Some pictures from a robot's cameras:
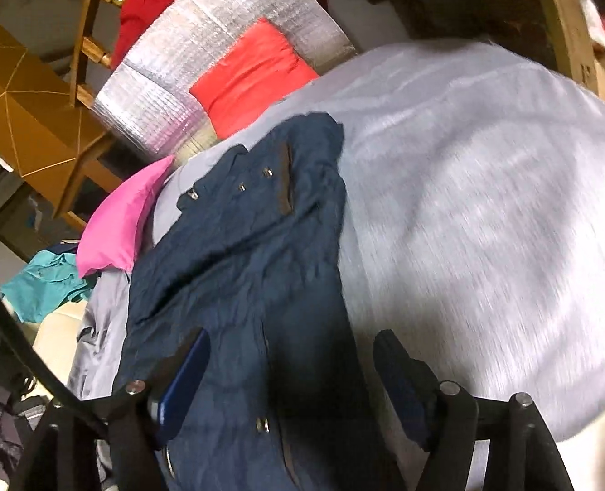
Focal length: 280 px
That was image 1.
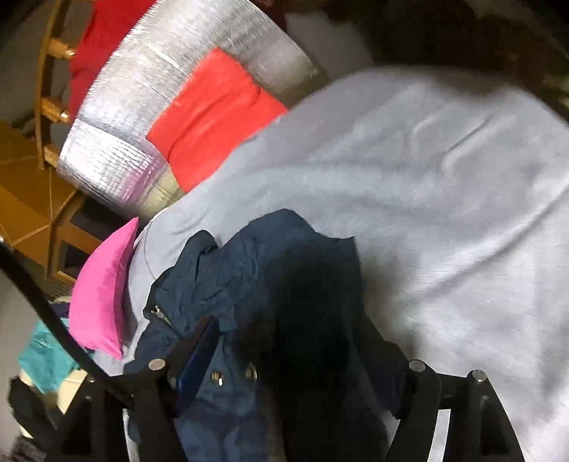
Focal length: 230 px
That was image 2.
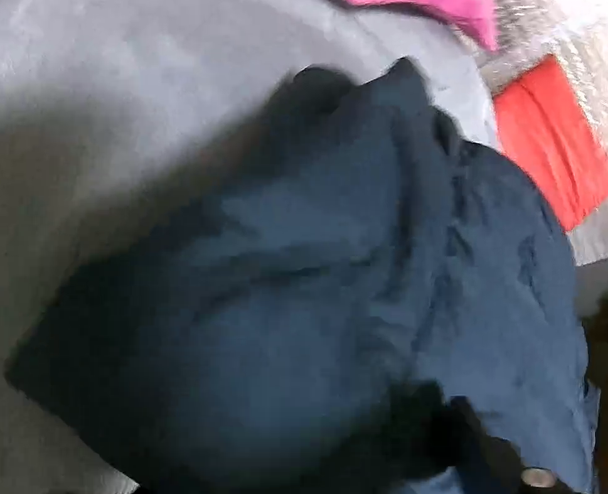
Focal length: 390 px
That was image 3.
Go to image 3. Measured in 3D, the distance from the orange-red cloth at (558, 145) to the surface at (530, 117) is 9.6 centimetres.
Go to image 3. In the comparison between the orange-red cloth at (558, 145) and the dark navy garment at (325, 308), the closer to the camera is the dark navy garment.
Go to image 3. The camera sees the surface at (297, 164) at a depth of 11.0 centimetres.
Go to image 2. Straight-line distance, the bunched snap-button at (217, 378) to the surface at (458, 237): 22.0 centimetres.
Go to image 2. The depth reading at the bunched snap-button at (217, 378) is 15.7 centimetres.
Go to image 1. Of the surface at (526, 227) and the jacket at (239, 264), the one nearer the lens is the surface at (526, 227).
